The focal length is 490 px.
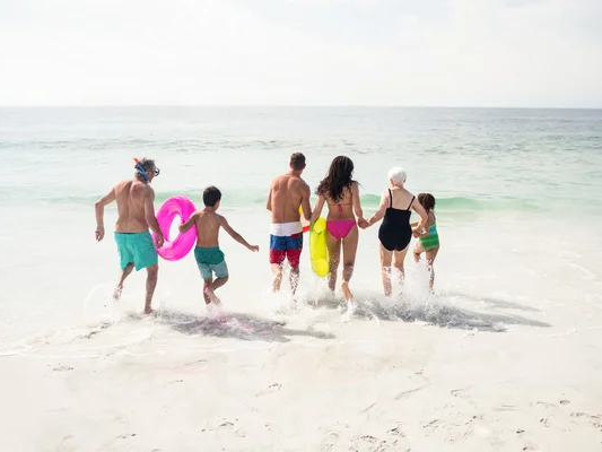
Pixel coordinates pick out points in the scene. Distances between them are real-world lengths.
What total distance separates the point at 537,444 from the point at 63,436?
3194mm

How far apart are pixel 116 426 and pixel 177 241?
2455mm

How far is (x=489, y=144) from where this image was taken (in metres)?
31.3

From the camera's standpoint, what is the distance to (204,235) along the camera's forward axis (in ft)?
17.2

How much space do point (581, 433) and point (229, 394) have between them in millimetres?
2560

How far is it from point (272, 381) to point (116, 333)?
1.92 m

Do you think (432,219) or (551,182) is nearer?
(432,219)

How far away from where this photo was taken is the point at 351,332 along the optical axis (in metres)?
5.02

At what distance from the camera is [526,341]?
4.81m

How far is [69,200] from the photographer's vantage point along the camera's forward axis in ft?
45.4

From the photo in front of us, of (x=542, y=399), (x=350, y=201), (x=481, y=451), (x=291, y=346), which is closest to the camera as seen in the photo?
(x=481, y=451)

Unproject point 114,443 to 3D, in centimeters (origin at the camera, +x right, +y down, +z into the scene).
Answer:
(-124, 145, 330)

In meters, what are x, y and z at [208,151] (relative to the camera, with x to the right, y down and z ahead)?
(-5.02, -4.01, 26.62)

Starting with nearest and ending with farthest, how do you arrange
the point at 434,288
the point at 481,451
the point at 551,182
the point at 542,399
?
1. the point at 481,451
2. the point at 542,399
3. the point at 434,288
4. the point at 551,182

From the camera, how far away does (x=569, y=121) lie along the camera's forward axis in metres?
67.6

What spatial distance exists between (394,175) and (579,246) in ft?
17.9

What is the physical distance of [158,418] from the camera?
3.56 meters

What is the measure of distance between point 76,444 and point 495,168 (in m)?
20.0

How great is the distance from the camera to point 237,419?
3540 mm

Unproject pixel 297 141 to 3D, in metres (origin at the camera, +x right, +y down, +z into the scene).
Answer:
(-0.22, -5.72, 33.15)

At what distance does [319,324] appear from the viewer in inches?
207

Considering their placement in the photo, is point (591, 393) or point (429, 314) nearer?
point (591, 393)

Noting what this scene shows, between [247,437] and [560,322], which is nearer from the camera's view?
[247,437]
